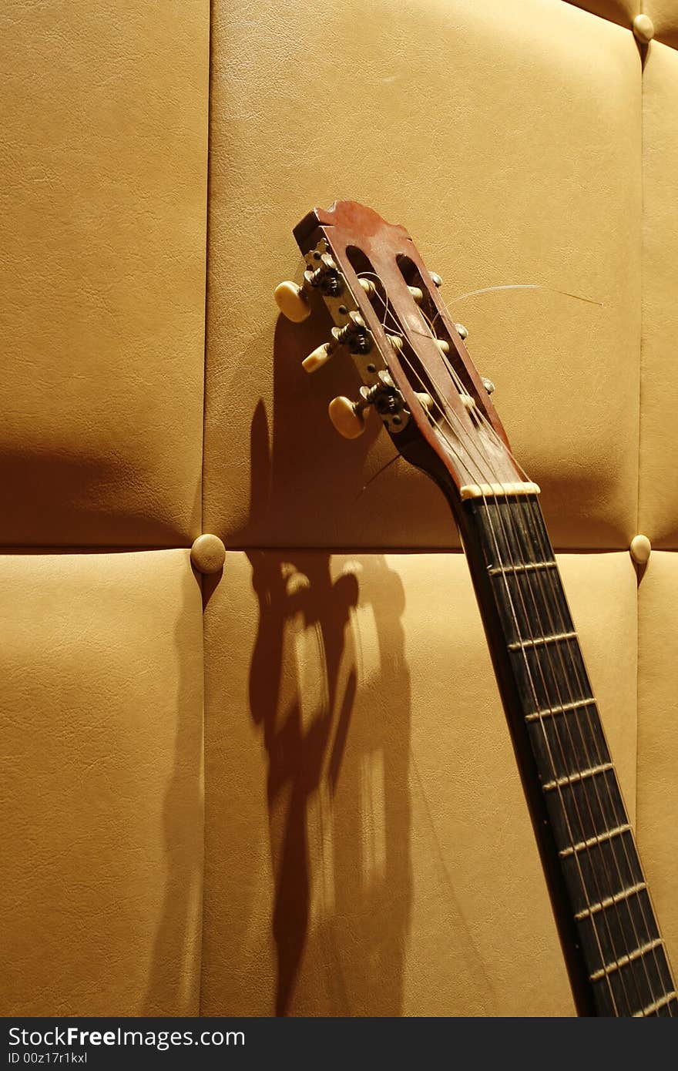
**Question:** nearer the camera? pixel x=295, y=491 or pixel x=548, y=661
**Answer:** Of pixel x=295, y=491 and pixel x=548, y=661, the lower depth value goes to pixel x=548, y=661.

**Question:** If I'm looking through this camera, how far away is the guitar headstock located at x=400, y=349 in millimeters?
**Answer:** The range from the camera to the guitar headstock located at x=400, y=349 is 615 mm.

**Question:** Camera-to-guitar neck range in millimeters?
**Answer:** The range from the camera to the guitar neck is 571 mm.

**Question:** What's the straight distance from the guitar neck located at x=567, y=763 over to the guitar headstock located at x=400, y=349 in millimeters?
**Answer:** The straight-line distance between the guitar neck located at x=567, y=763 and the guitar headstock located at x=400, y=349 is 214 mm.

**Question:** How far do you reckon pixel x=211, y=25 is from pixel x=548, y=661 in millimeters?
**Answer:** The vector from pixel x=211, y=25 to pixel x=548, y=661 has a length of 377 mm.

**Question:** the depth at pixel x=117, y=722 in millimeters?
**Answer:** The distance from the camera to pixel x=117, y=722 is 630 mm.

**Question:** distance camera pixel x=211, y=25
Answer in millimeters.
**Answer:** Pixel x=211, y=25 sits 662 mm from the camera.

